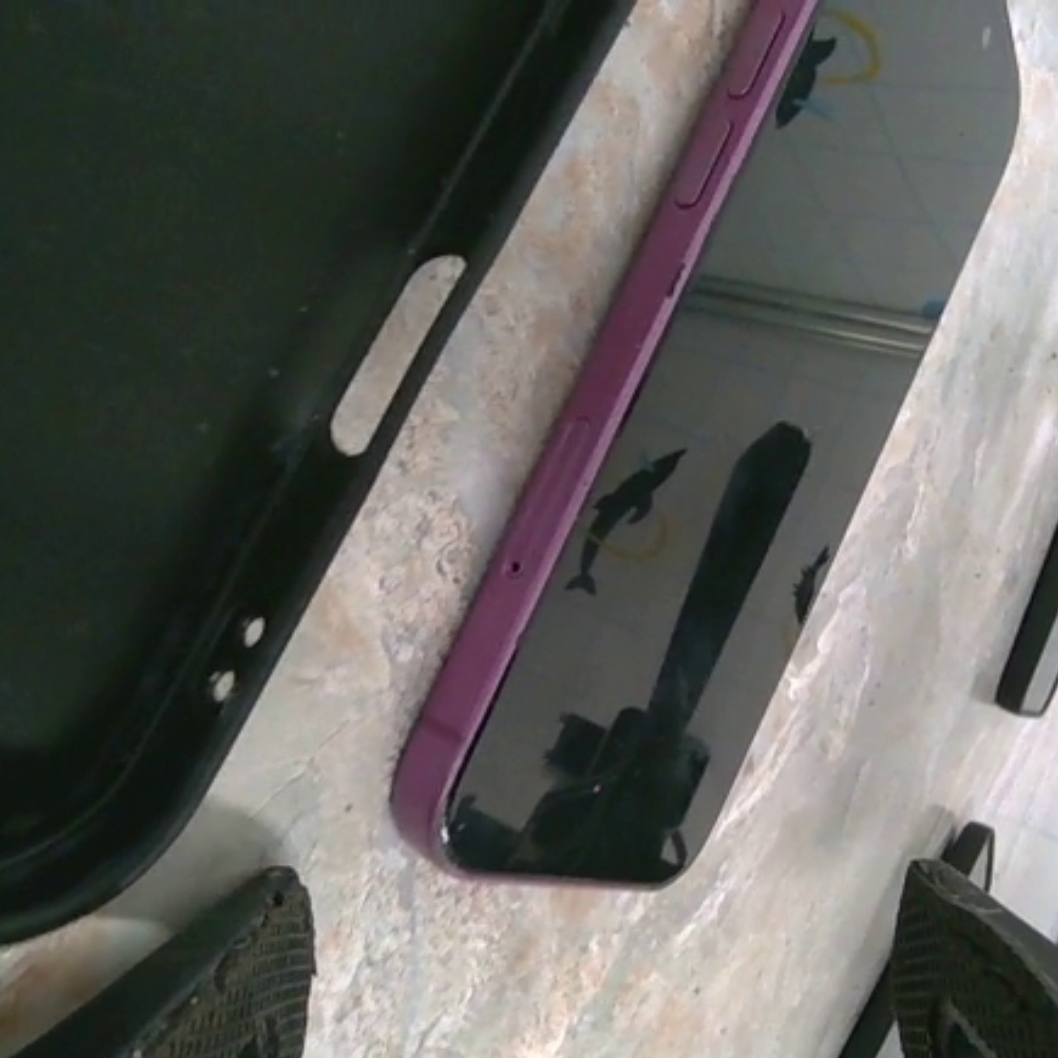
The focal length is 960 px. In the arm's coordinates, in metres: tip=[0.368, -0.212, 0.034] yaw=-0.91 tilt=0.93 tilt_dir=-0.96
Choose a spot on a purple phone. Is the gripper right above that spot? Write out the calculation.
Purple phone: pixel (752, 439)
Spot straight below the gripper: (469, 837)
Offset right in the image ≈ 0.057 m
Offset up in the image ≈ 0.029 m
Image right, in the arm's axes = (cos(yaw), sin(yaw)) = (cos(-0.91), sin(-0.91)) = (0.614, -0.790)
Image up, in the arm's axes = (-sin(yaw), cos(yaw)) = (0.790, 0.614)
Move = offset right × image right + offset up × image up = 0.057 × (0.614, -0.790) + 0.029 × (0.790, 0.614) = (0.058, -0.027) m
Target = tip + move = (0.368, -0.212) + (0.058, -0.027) = (0.426, -0.239) m
Distance to move = √(0.058² + (-0.027)²) = 0.064 m
Lined up (within 0.02 m)? 0.064 ≥ 0.02, so no
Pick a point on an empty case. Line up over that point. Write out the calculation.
Empty case: pixel (62, 366)
Spot straight below the gripper: (469, 837)
Offset right in the image ≈ -0.026 m
Offset up in the image ≈ 0.059 m
Image right, in the arm's axes = (cos(yaw), sin(yaw)) = (cos(-0.91), sin(-0.91)) = (0.614, -0.790)
Image up, in the arm's axes = (-sin(yaw), cos(yaw)) = (0.790, 0.614)
Move = offset right × image right + offset up × image up = -0.026 × (0.614, -0.790) + 0.059 × (0.790, 0.614) = (0.031, 0.057) m
Target = tip + move = (0.368, -0.212) + (0.031, 0.057) = (0.399, -0.155) m
Distance to move = √(0.031² + 0.057²) = 0.065 m
Lined up before the move (within 0.02 m)? 0.065 ≥ 0.02, so no
